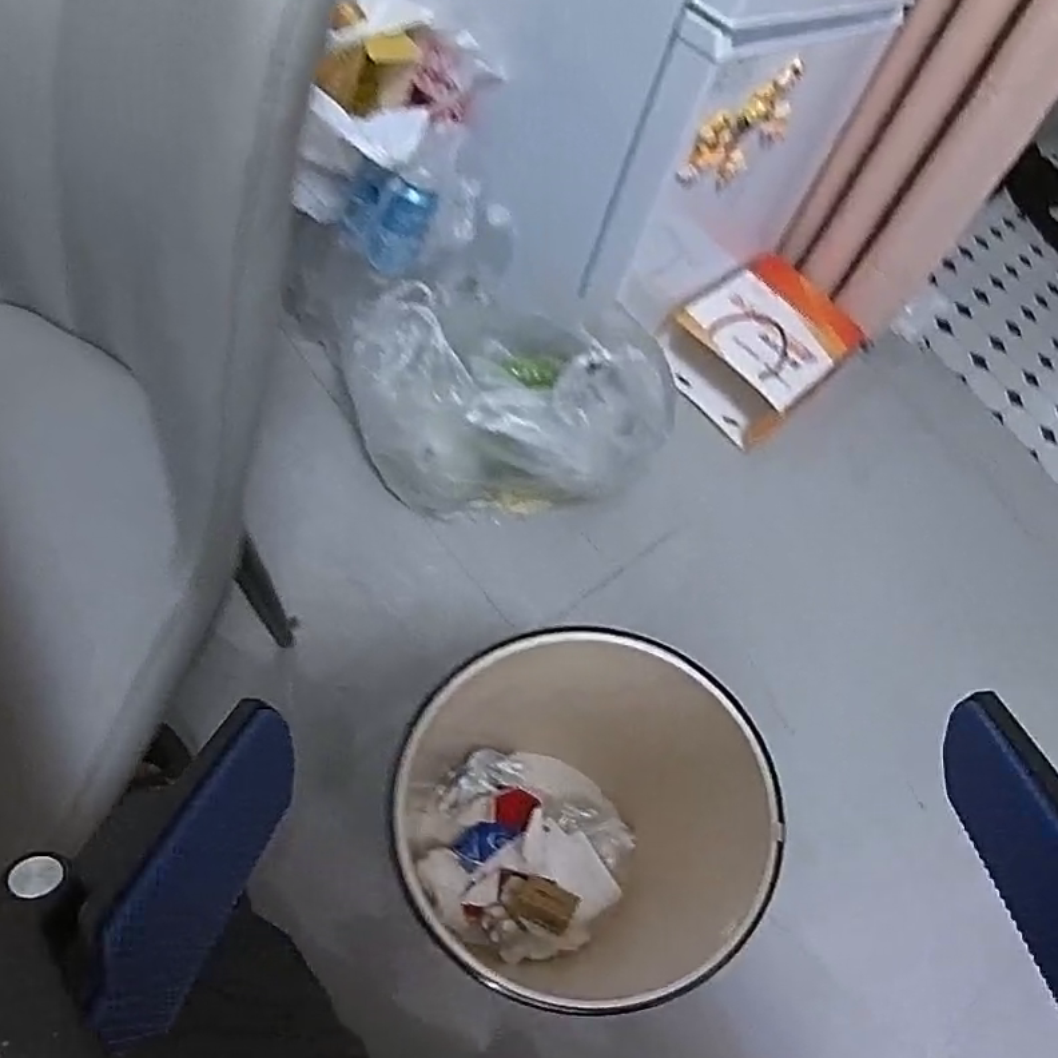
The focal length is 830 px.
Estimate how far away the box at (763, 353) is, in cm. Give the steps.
Actual size ≈ 20.7 cm
Edges: (705, 293), (804, 395)
Size in pixels = sqrt((804 - 705)^2 + (395 - 293)^2) = 142 px
Depth = focal length * actual size / size in pixels = 830 * 20.7 / 142 = 121.0 cm
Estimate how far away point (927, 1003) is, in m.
0.81
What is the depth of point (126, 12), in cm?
31.8
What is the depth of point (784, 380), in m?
1.13
